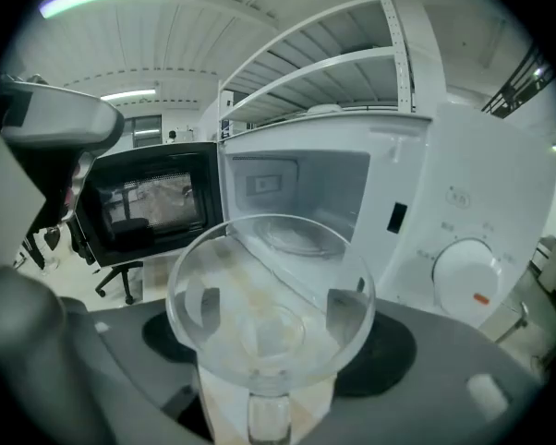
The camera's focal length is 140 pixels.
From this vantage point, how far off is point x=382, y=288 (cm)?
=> approx. 9.3 cm
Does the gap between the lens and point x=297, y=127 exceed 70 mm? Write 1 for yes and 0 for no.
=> 1
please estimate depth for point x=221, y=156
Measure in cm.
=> approx. 27.2 cm
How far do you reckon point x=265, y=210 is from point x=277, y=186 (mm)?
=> approx. 90 mm
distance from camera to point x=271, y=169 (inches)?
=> approx. 15.6 in
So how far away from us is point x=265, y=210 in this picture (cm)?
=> approx. 42.1 cm
